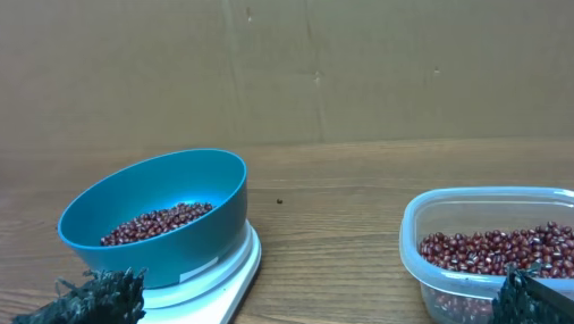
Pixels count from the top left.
(1) Give the distance from the end effector fingertips to the blue bowl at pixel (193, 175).
1. 53.2 in
2. 27.3 in
3. 14.0 in
Solution: 3. 14.0 in
(2) Does the TCP fall short of the scale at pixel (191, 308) after 10 in along its heading?
1. No
2. Yes
Solution: 1. No
(3) Need to align with the scale: what's my horizontal and vertical correction?
1. right by 4.4 in, down by 6.9 in
2. left by 4.4 in, up by 6.9 in
3. left by 4.4 in, down by 6.9 in
4. right by 4.4 in, up by 6.9 in
Solution: 3. left by 4.4 in, down by 6.9 in
